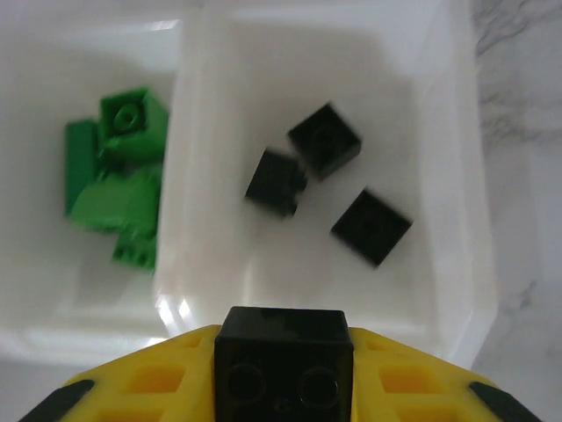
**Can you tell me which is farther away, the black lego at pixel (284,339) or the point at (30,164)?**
point at (30,164)

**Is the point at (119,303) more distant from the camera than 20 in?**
No.

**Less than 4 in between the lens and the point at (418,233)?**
No.

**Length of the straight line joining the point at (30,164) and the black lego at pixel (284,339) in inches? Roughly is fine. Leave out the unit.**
8

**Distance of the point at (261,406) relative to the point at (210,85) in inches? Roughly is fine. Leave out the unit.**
5

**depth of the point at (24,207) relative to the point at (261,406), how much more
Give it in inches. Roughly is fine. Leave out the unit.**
5

